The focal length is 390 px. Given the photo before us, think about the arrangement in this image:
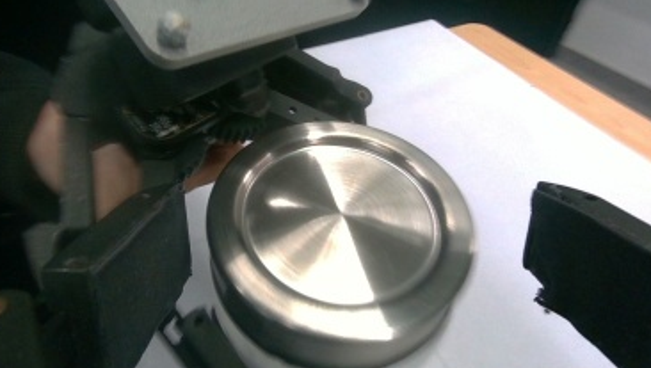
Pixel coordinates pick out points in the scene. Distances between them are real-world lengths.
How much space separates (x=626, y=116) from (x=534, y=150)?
5.90 inches

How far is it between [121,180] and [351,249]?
6.4 cm

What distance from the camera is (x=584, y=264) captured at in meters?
0.09

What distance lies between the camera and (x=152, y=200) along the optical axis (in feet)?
0.29

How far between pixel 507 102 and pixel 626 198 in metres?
0.16

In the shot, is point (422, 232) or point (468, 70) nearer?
point (422, 232)

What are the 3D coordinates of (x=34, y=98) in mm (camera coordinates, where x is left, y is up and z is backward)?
(138, 40, -179)

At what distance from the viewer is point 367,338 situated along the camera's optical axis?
0.07m

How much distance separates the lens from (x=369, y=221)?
86mm

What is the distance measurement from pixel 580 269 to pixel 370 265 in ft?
0.17

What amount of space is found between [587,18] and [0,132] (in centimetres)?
196.5

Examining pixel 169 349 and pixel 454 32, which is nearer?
pixel 169 349

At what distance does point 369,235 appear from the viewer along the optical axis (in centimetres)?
8.4

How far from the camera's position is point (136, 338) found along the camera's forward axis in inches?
3.05

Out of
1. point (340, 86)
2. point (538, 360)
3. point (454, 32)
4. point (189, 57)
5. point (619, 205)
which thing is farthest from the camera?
point (454, 32)

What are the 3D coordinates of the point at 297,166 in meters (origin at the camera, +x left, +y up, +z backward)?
(0.007, 0.004, -0.092)

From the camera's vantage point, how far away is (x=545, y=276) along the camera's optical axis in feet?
0.34

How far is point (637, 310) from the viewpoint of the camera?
0.259 feet

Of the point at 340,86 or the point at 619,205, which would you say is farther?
the point at 619,205

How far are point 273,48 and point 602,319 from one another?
0.316 ft

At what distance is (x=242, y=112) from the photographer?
11.5 cm

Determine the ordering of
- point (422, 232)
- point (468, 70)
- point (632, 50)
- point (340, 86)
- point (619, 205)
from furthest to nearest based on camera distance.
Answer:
point (632, 50) → point (468, 70) → point (619, 205) → point (340, 86) → point (422, 232)

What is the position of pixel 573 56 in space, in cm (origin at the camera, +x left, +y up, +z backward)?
(-107.7, 55.7, -167.0)
